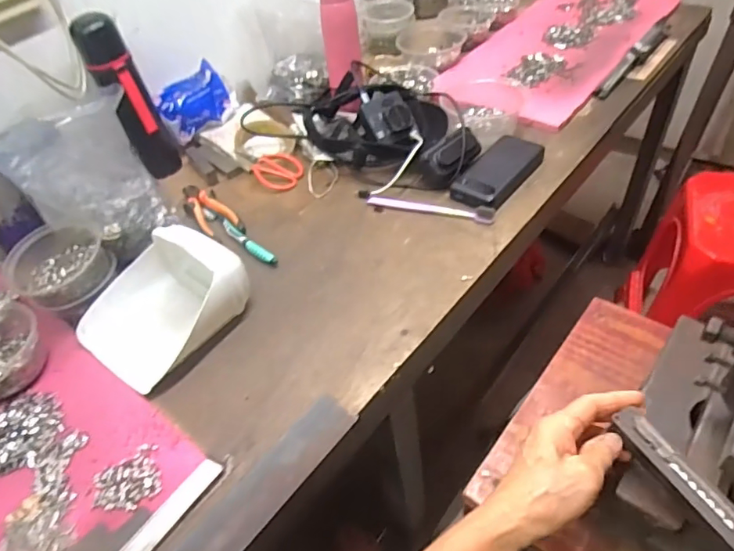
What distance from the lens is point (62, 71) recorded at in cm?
72.5

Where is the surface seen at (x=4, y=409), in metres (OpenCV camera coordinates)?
(-0.393, 0.145, 0.549)

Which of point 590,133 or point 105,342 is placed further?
point 590,133

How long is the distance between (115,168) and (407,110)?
439 mm

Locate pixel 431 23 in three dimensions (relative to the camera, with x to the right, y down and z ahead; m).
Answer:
(0.130, -0.509, 1.021)

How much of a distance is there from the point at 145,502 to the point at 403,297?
0.34 m

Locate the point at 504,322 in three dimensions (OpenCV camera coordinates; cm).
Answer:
(39.4, 13.6, 145.3)

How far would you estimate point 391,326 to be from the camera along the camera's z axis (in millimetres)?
584

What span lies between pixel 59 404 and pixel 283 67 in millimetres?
662

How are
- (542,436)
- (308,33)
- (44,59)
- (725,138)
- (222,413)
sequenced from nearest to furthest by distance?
(542,436)
(222,413)
(44,59)
(308,33)
(725,138)

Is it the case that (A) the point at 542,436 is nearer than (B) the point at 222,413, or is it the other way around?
(A) the point at 542,436

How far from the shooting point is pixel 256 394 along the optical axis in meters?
0.55

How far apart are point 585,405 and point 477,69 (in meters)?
0.72

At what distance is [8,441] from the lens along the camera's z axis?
0.52 metres

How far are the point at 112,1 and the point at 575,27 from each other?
83.5 centimetres

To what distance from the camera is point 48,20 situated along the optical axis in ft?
2.31

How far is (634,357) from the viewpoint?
565mm

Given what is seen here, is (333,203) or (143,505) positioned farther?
(333,203)

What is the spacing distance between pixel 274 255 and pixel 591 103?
59.1 cm

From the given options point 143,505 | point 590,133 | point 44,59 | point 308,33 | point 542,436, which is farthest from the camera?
point 308,33

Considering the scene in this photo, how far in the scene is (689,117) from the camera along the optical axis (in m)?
1.28

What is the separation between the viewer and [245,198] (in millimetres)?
779

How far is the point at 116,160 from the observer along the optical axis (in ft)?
2.31
